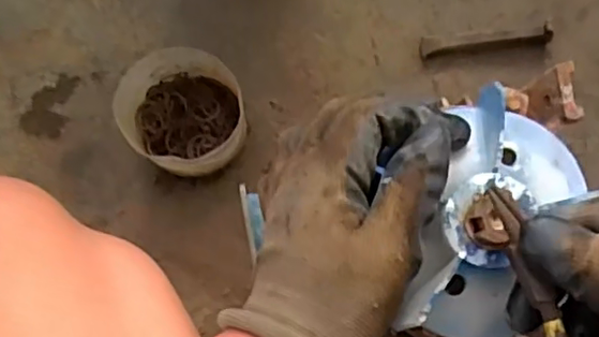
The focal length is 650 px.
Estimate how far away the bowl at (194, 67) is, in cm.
68.2
